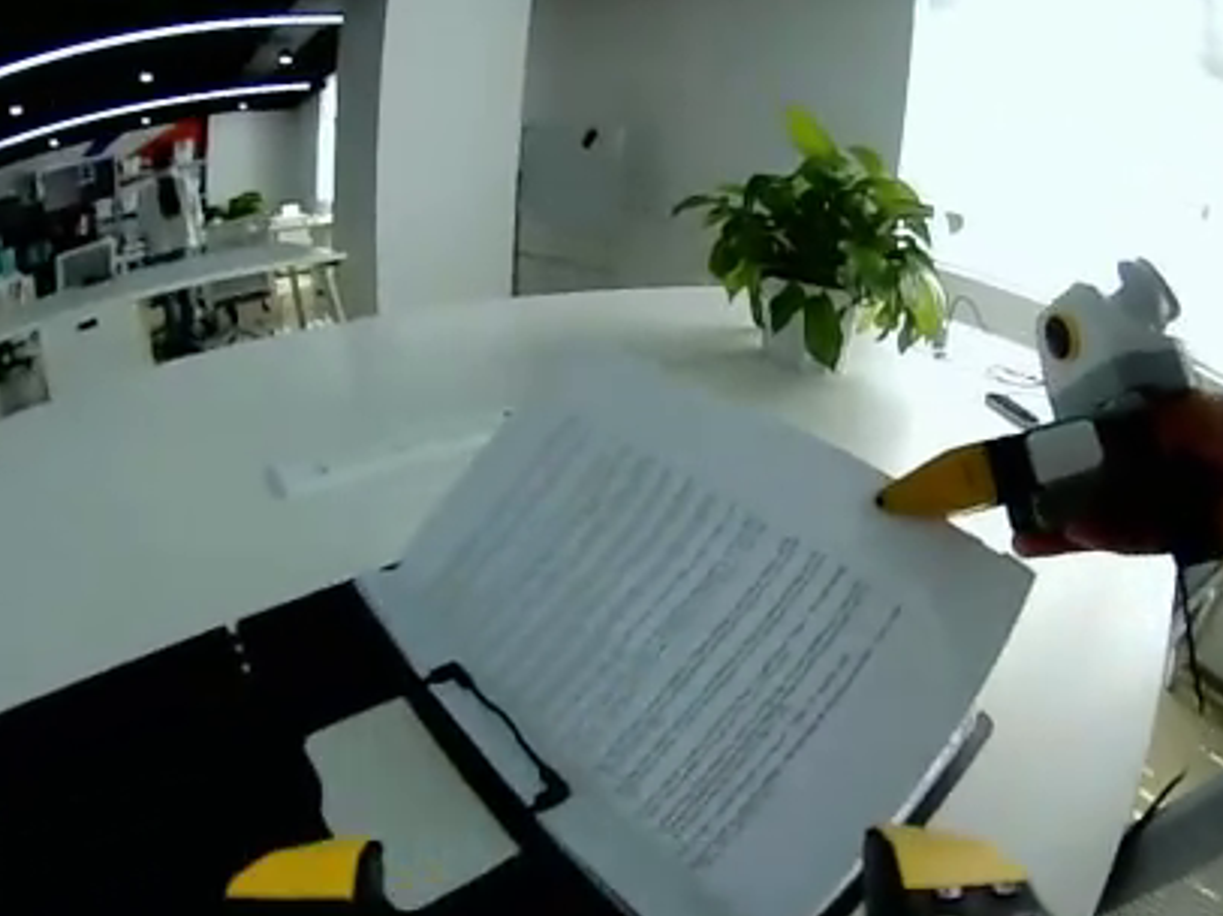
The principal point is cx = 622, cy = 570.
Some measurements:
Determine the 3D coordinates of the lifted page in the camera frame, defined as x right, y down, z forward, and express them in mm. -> (28, 39, 261)
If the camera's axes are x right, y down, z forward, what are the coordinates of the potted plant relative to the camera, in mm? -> (265, -393, 738)
